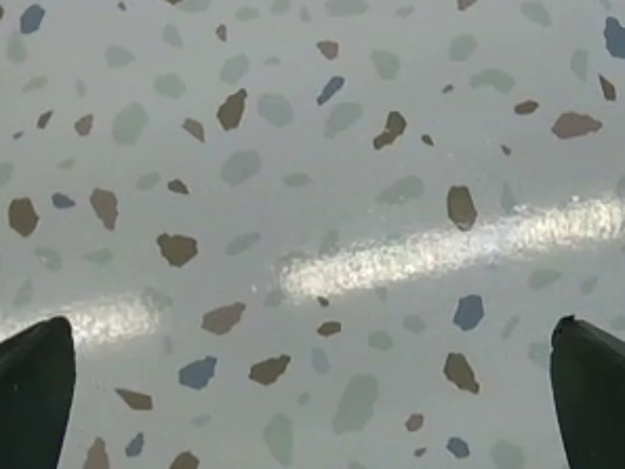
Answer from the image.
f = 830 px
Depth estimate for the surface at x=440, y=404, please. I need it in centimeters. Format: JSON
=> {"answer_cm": 34.8}
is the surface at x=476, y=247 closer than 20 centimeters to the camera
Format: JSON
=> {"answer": false}
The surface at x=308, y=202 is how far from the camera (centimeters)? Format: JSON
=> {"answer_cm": 37.1}
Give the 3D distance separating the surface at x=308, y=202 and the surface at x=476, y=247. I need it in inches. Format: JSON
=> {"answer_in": 3.0}
